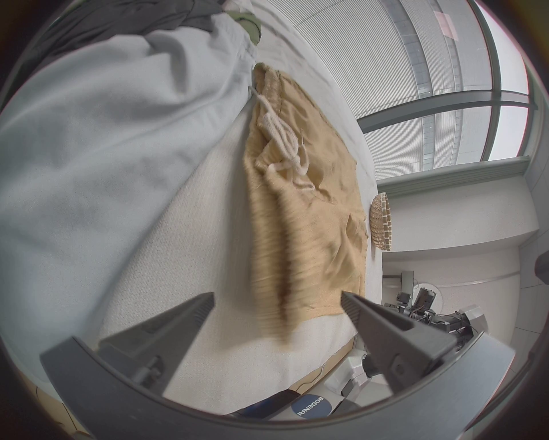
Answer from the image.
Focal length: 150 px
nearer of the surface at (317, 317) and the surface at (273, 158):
the surface at (273, 158)
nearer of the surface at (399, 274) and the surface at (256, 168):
the surface at (256, 168)
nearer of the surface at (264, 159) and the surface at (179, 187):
the surface at (179, 187)
